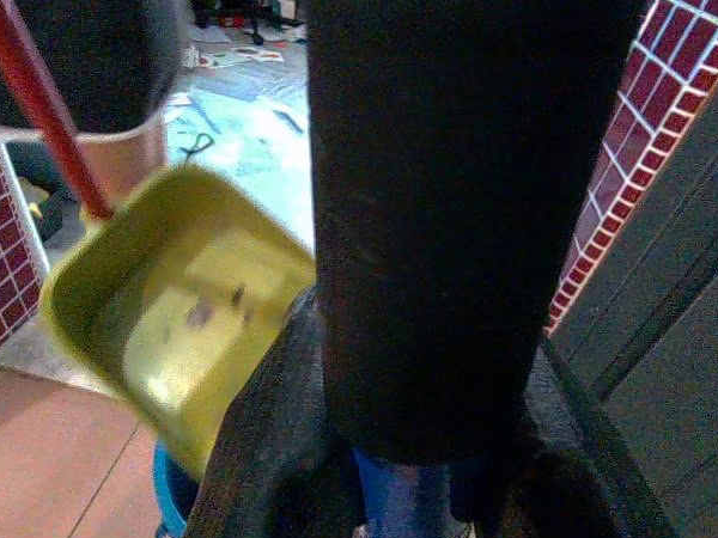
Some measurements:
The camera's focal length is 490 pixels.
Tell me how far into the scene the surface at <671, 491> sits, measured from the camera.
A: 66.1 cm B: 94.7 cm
A
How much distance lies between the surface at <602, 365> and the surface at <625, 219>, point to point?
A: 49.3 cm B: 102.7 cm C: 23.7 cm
C
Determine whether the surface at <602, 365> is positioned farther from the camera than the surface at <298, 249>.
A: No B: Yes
B
